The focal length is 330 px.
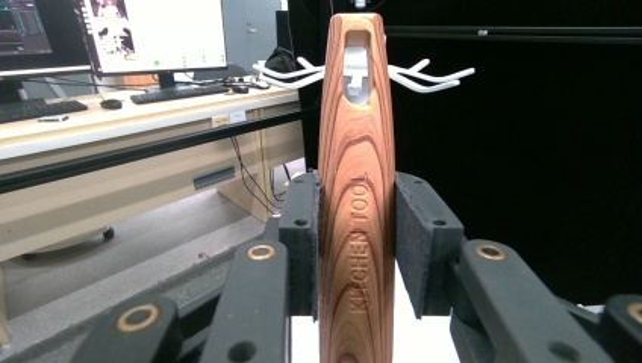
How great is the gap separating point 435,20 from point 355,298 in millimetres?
1190

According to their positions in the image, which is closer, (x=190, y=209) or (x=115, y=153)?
(x=115, y=153)

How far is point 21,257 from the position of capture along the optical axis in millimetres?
1650

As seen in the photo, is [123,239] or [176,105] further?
[123,239]

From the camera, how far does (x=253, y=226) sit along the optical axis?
6.153 ft

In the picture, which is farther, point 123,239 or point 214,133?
point 123,239

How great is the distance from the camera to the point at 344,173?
0.322ft

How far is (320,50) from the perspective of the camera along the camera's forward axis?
4.458ft

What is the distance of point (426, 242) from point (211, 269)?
5.352ft

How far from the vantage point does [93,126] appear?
1.178m

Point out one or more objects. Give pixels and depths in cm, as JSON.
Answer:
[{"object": "wooden handle", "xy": [356, 227], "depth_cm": 9.6}]

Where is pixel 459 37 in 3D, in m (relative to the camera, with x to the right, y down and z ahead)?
(0.434, -0.455, 1.026)

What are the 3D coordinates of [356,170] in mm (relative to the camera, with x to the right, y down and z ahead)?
(10, -3, 97)

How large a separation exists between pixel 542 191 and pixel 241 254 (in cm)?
116.4

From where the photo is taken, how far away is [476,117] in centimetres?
107.4

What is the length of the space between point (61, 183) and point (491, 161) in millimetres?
1514

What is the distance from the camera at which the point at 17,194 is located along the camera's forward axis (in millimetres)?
1116

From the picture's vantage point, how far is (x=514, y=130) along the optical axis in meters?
1.005
